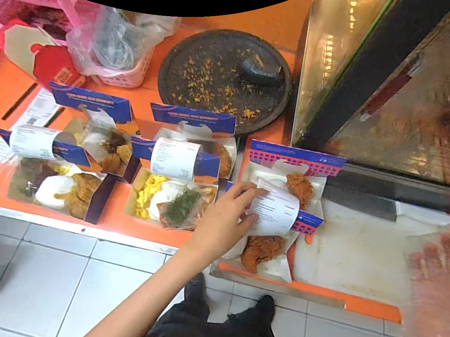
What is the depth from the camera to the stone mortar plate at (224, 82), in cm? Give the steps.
Edge pixels: (157, 83), (292, 83)
Real size parallel to the image plane ≈ 37.1 cm
Size in pixels = 292 − 157 = 135 px
Focal length ≈ 240 px
Distance from the camera = focal length × real size / size in pixels = 240 × 37.1 / 135 = 66.0 cm
